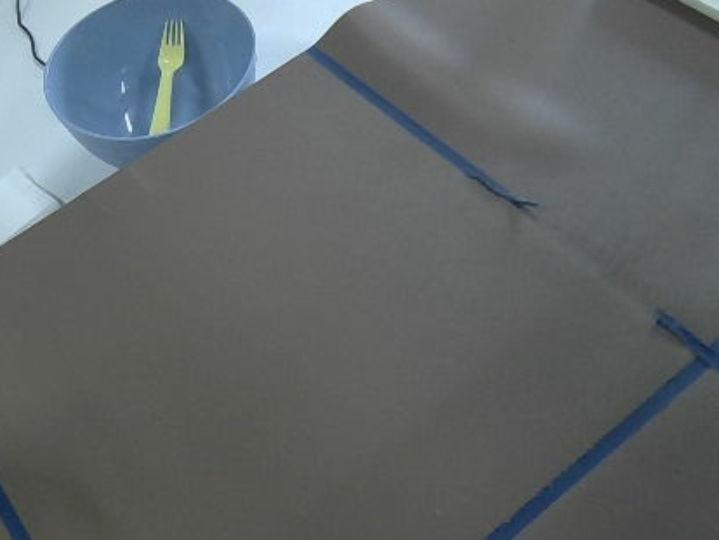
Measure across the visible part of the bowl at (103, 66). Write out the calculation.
Actual size ≈ 19.5 cm
Edges: (60, 119), (236, 7)
Size in pixels = √((236 − 60)² + (119 − 7)²) = 209 px
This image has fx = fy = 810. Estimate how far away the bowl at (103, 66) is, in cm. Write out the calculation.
Depth = focal length × actual size ÷ size in pixels = 810 × 19.5 ÷ 209 = 75.6 cm
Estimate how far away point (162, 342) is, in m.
0.561
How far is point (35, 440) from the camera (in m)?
0.536
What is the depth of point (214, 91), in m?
0.778
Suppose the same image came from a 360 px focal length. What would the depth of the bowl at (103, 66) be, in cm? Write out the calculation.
Depth = focal length × actual size ÷ size in pixels = 360 × 19.5 ÷ 209 = 33.6 cm
